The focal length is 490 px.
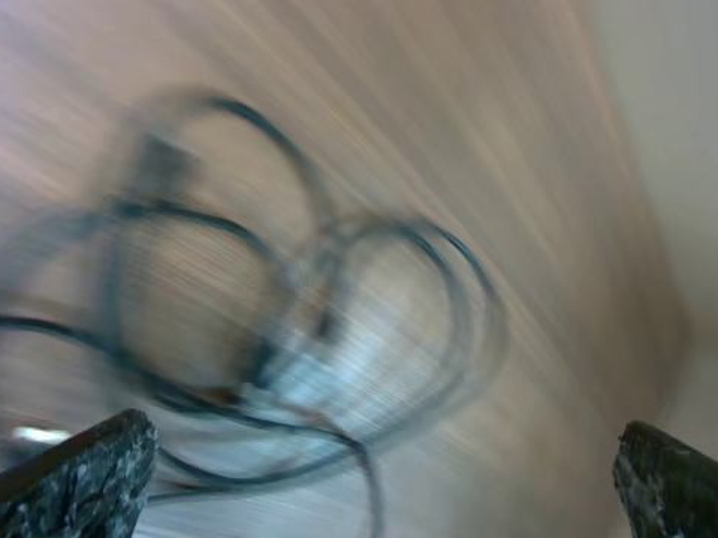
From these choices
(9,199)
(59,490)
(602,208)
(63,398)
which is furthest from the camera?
(602,208)

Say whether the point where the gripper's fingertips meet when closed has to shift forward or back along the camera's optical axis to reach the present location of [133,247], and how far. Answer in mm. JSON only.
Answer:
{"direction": "forward", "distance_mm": 153}

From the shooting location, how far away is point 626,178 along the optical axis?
58.9 cm

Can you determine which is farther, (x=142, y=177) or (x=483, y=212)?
(x=483, y=212)

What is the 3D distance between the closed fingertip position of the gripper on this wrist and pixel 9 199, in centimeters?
20.3

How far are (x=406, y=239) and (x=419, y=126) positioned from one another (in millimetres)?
84

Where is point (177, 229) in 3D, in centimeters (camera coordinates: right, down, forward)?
(-9.4, -2.1, 25.9)

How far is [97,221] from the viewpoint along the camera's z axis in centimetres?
23.6

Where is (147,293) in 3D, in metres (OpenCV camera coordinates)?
(-0.109, 0.013, 0.257)

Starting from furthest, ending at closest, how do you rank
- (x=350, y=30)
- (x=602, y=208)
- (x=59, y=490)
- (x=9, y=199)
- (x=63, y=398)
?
(x=602, y=208) > (x=350, y=30) > (x=63, y=398) > (x=9, y=199) > (x=59, y=490)

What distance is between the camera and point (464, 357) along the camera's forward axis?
1.474ft

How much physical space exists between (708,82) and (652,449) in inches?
18.95

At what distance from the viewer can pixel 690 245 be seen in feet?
2.153

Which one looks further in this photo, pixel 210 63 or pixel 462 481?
pixel 462 481

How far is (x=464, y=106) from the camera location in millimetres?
376

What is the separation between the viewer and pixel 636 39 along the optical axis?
42.5 cm

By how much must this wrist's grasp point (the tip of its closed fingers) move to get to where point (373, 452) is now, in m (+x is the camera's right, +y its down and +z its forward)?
(0.007, 0.116, 0.301)

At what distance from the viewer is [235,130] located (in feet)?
0.876

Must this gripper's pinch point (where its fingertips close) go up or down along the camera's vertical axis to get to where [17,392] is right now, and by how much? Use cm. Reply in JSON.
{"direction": "down", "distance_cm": 2.2}

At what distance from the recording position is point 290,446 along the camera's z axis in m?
0.339

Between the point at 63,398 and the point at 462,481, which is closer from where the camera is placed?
the point at 63,398

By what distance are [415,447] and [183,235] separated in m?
0.283

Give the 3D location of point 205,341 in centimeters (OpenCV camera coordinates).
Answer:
(-8.7, 4.1, 28.3)

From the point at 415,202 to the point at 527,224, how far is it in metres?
0.161

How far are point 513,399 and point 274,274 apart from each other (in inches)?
13.60

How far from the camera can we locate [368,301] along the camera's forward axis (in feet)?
1.166
